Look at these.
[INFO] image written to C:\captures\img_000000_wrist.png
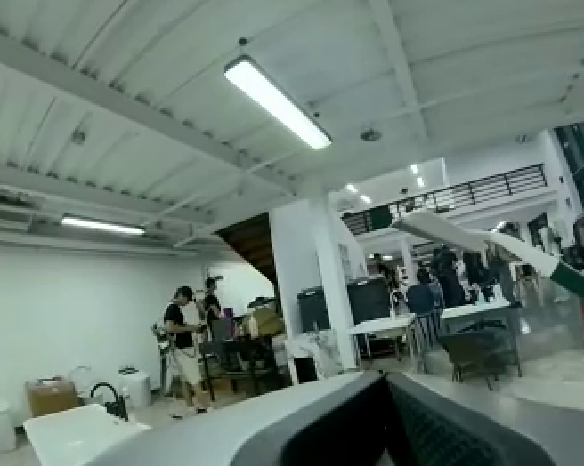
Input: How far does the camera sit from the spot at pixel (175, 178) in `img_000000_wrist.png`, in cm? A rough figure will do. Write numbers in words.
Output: three hundred fifty-three centimetres
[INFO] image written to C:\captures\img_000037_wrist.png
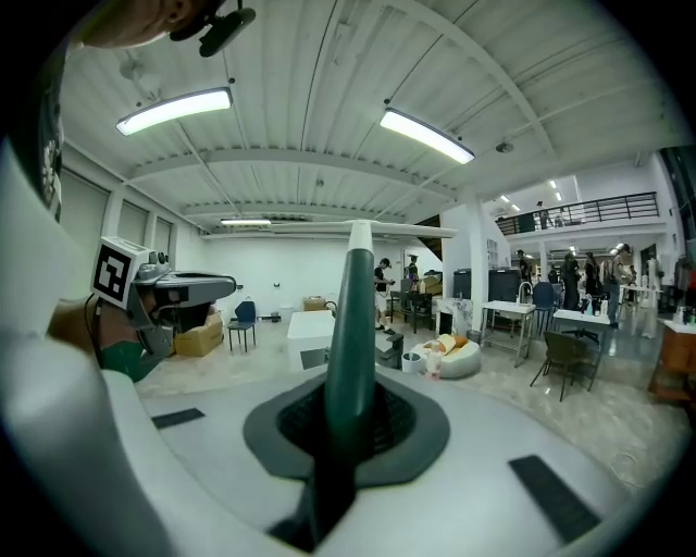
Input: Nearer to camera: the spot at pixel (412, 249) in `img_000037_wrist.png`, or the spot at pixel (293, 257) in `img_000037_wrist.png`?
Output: the spot at pixel (293, 257) in `img_000037_wrist.png`
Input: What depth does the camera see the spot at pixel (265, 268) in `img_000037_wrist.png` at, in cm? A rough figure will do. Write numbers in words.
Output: four hundred sixty-four centimetres
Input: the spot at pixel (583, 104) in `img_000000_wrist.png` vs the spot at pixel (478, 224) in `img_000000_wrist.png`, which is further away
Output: the spot at pixel (478, 224) in `img_000000_wrist.png`
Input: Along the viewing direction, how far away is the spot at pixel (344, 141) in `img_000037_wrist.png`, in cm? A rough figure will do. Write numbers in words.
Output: one hundred seventy centimetres
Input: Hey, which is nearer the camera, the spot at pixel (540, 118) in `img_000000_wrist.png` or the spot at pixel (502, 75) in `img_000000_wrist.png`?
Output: the spot at pixel (502, 75) in `img_000000_wrist.png`
